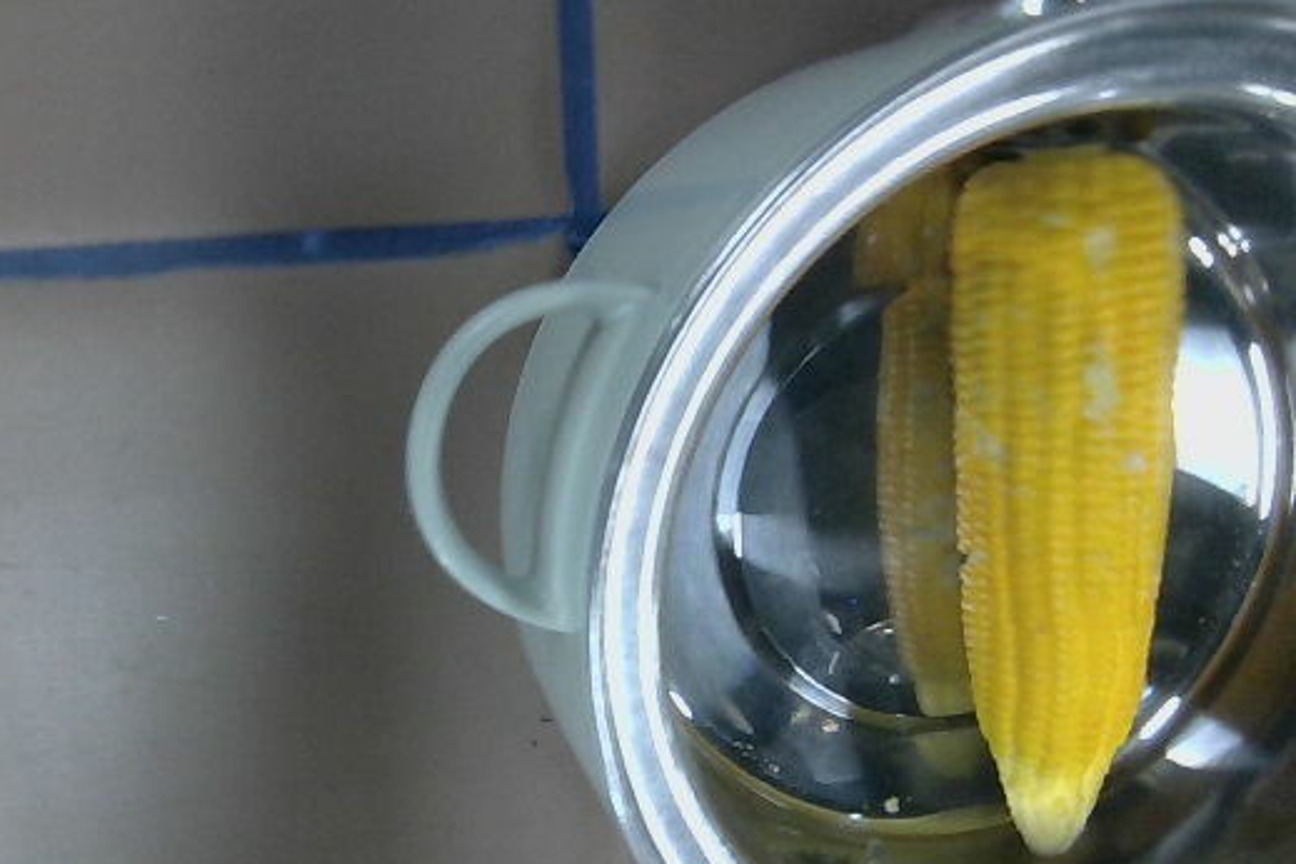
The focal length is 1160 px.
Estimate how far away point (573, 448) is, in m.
0.227
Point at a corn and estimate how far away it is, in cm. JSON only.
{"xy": [1065, 233], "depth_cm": 25.8}
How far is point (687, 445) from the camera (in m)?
0.220
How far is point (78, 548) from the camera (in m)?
0.344
